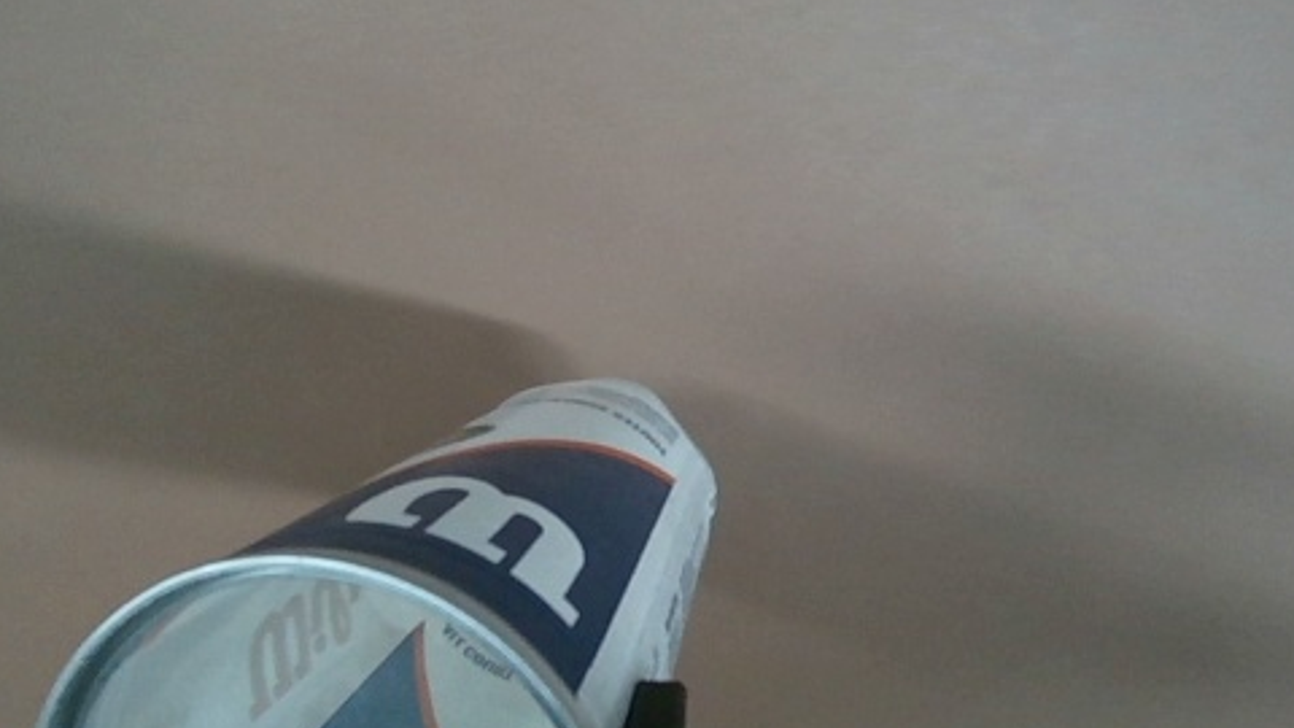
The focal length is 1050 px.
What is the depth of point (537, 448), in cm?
20.3
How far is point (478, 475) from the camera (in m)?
0.177
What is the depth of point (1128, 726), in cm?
48.2
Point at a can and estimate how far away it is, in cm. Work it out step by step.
Pixel: (462, 618)
Opposite edges: (122, 607), (627, 706)
Size in pixels = sqrt((627 - 122)^2 + (706 - 607)^2) = 515 px
Actual size ≈ 7.0 cm
Depth = focal length * actual size / size in pixels = 1050 * 7.0 / 515 = 14.3 cm
